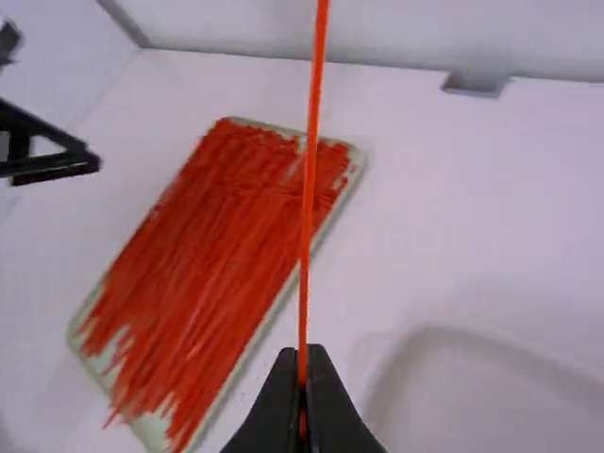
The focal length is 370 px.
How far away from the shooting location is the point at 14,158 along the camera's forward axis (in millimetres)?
324

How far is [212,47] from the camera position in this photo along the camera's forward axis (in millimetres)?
690

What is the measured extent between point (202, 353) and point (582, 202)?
36.8 cm

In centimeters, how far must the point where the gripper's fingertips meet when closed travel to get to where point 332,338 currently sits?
24.8

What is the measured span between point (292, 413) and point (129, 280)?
1.512ft

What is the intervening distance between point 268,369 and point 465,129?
308 millimetres

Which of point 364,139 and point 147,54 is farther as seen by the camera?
point 147,54

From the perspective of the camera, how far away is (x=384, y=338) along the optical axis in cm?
31.4

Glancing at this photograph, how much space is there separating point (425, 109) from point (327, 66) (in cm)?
17.7

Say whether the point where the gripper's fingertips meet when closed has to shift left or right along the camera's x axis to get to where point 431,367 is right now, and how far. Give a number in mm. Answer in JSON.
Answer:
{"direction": "right", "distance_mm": 98}

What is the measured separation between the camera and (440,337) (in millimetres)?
275

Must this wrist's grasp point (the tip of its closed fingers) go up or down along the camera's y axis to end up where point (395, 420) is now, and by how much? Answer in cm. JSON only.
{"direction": "down", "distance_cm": 10.8}

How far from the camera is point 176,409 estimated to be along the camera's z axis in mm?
359

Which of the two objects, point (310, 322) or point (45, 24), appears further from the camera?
point (45, 24)

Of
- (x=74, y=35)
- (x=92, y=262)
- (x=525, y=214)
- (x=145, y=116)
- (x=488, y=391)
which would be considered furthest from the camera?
(x=74, y=35)

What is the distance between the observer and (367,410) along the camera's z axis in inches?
10.38

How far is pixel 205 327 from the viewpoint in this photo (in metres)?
0.39

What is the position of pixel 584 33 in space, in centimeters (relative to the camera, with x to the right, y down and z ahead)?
(25.2, -17.7, 32.9)

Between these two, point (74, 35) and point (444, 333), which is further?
point (74, 35)

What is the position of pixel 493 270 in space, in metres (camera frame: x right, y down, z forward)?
(0.156, 0.033, 0.303)

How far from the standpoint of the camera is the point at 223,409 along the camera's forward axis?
345mm

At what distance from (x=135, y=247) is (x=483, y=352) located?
0.42 m

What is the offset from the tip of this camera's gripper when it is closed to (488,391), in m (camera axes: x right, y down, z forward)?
(0.132, 0.080, 0.167)

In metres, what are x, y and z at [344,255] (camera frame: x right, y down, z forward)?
(0.041, 0.024, 0.367)

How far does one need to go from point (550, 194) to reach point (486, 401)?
7.05 inches

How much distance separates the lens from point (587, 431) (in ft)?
0.76

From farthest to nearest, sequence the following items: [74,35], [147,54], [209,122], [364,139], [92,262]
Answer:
[147,54]
[74,35]
[209,122]
[92,262]
[364,139]
